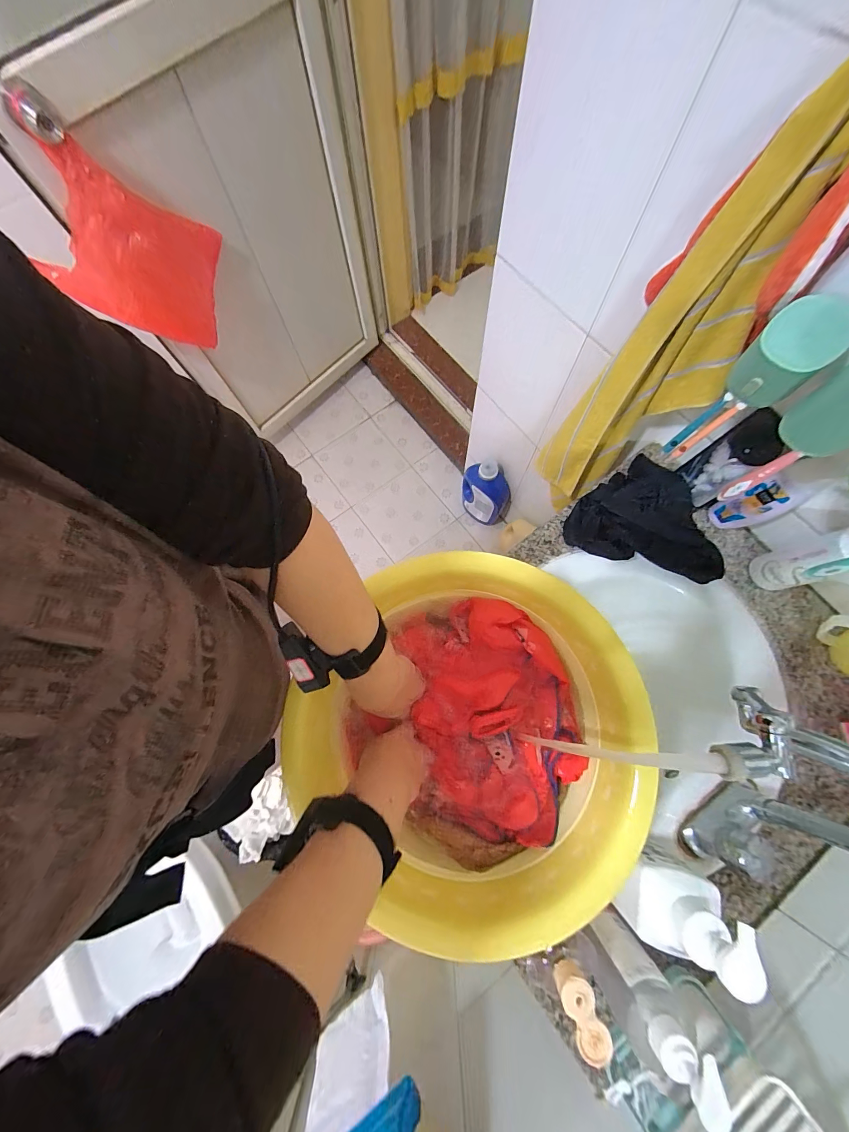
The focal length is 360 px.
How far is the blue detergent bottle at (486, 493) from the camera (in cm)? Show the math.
Endpoints: (488, 460), (488, 526)
Real span ~ 23.2 cm
Apparent span = 526 - 460 = 66 px
Depth = focal length * real span / apparent span = 360 * 23.2 / 66 = 126.5 cm
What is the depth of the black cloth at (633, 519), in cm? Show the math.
Endpoints: (563, 523), (725, 566)
Real span ~ 26.9 cm
Apparent span = sqrt((725 - 563)**2 + (566 - 523)**2) = 168 px
Depth = focal length * real span / apparent span = 360 * 26.9 / 168 = 57.6 cm
